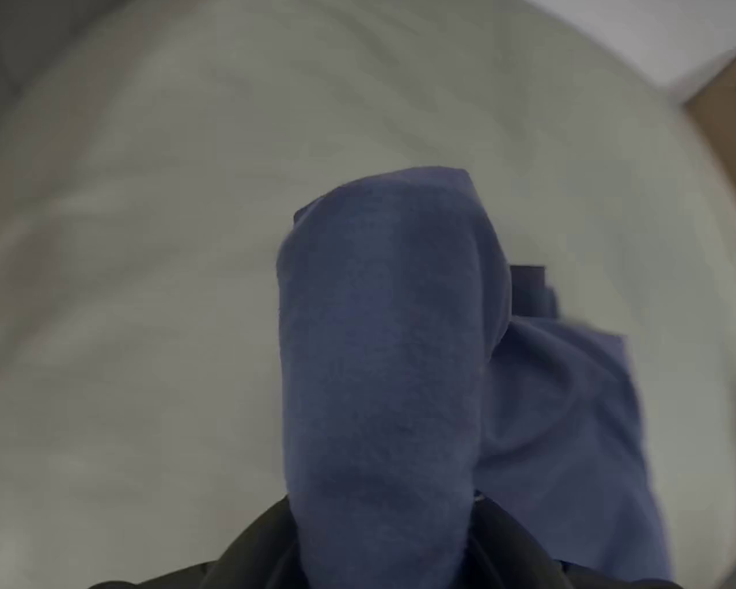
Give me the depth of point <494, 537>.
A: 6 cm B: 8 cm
A
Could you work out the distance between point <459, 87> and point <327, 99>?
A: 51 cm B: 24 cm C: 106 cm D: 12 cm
D
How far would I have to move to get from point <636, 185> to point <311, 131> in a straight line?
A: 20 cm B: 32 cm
B
